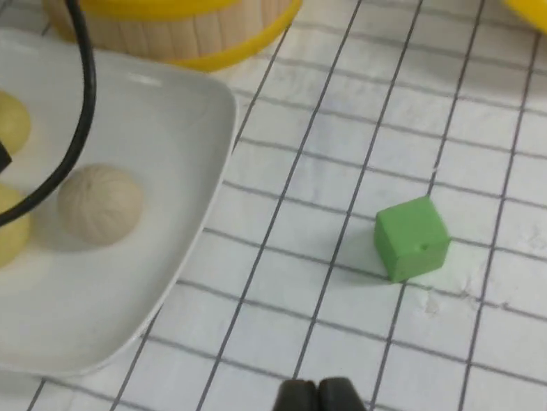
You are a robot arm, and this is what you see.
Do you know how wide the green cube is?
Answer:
Roughly 4.5 cm.
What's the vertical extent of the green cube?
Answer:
I'd say 3.6 cm.
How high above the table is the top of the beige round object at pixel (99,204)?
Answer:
Its top is 5.3 cm up.
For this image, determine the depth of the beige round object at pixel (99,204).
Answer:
Its depth is about 38.1 cm.
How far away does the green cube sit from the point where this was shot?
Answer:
37.5 cm from the camera.
